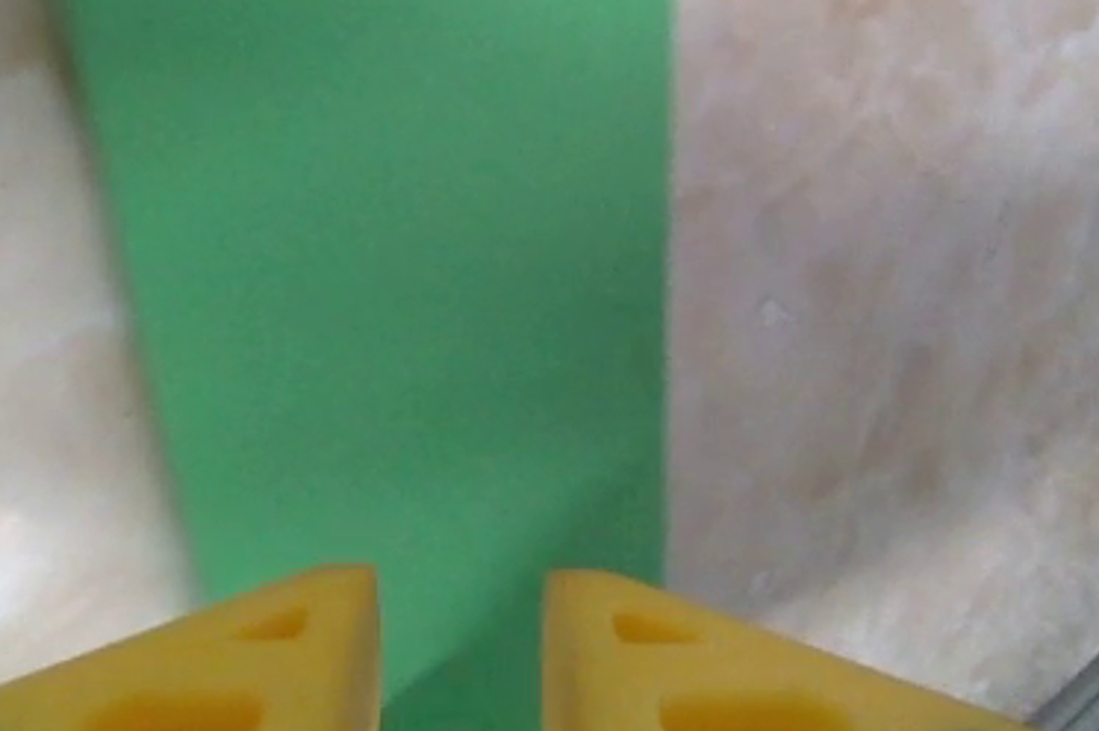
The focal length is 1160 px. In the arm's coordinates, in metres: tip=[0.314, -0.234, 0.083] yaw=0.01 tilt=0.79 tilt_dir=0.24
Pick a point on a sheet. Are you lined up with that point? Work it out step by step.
Sheet: at (384, 134)
Spot straight below the gripper: (64, 366)
Gap right in the image ≈ 0.042 m
Gap up in the image ≈ 0.024 m
Image right, in the arm's axes = (cos(yaw), sin(yaw)) = (cos(0.01), sin(0.01)) = (1.000, 0.010)
Image up, in the arm's axes = (-sin(yaw), cos(yaw)) = (-0.010, 1.000)
Move = gap right × image right + gap up × image up = 0.042 × (1.000, 0.010) + 0.024 × (-0.010, 1.000) = (0.042, 0.024) m
New position = tip + move = (0.314, -0.234) + (0.042, 0.024) = (0.356, -0.210) m
Distance to move = √(0.042² + 0.024²) = 0.048 m
Lined up (within 0.02 m)? 0.048 ≥ 0.02, so no
